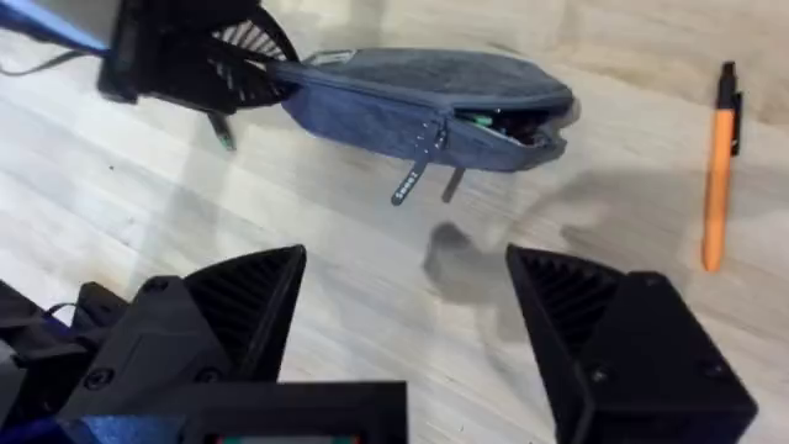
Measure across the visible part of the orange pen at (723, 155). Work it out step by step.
Physical span ≈ 14.3 cm
Opposite edges: (711, 271), (733, 62)
Span in pixels = √((733 − 711)² + (271 − 62)²) = 210 px
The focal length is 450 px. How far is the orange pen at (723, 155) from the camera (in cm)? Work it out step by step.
Depth = focal length × physical span / span in pixels = 450 × 14.3 / 210 = 30.6 cm
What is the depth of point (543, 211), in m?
0.356
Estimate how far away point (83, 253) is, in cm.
53.2
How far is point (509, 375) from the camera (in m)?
0.371
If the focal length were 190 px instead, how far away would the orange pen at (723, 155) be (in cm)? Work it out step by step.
Depth = focal length × physical span / span in pixels = 190 × 14.3 / 210 = 12.9 cm
